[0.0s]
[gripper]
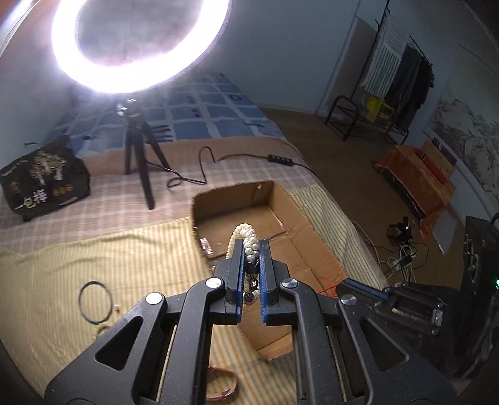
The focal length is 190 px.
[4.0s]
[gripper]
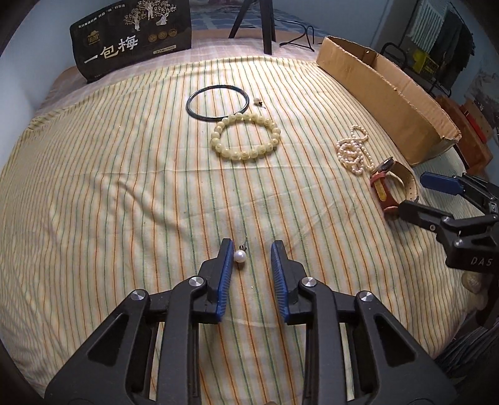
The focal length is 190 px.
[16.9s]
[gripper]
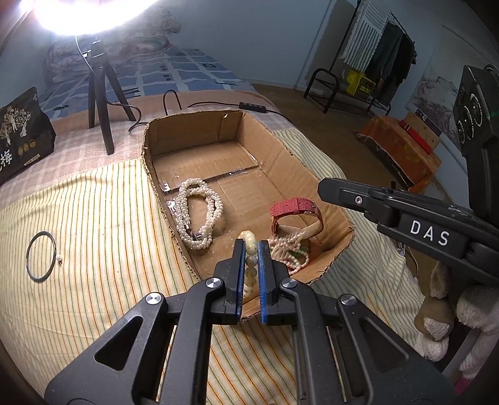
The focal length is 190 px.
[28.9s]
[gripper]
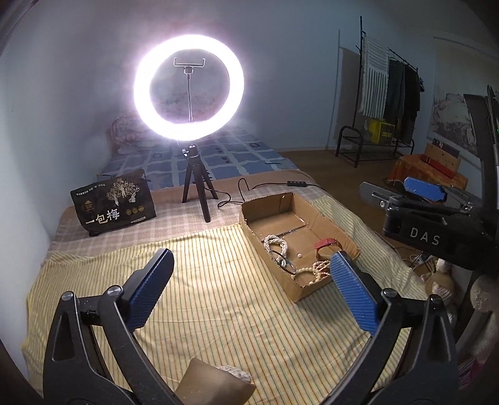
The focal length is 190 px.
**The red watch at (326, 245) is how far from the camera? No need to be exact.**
I'd say 0.35 meters.

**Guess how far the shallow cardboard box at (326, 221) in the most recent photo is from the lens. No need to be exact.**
Approximately 0.43 meters.

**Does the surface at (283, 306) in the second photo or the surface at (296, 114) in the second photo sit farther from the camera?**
The surface at (296, 114) in the second photo is the more distant one.

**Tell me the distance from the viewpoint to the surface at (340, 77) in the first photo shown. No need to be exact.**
Looks like 1.61 meters.

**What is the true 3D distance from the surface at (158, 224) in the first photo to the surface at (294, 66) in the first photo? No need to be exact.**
roughly 1.79 meters

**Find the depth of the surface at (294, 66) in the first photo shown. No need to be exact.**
Maybe 1.45 meters.

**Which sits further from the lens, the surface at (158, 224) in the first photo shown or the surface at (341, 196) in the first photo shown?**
The surface at (341, 196) in the first photo shown is farther.

